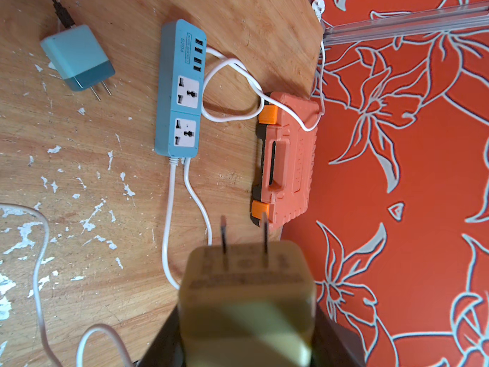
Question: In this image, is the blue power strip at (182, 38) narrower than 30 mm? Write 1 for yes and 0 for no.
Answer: 0

